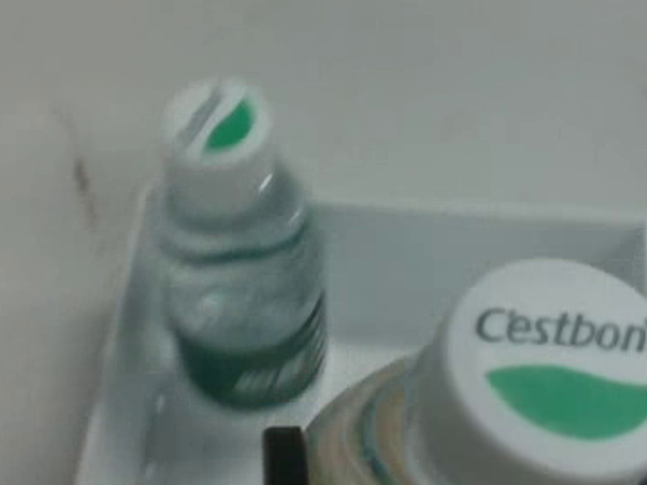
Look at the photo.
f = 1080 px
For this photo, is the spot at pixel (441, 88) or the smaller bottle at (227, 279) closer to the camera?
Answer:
The smaller bottle at (227, 279)
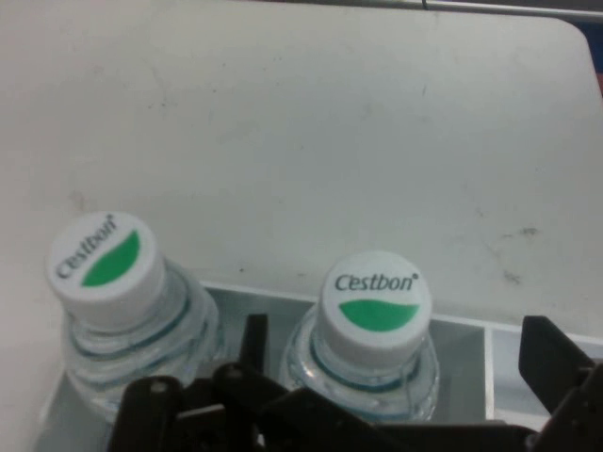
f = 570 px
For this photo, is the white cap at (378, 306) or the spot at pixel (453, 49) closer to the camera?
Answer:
The white cap at (378, 306)
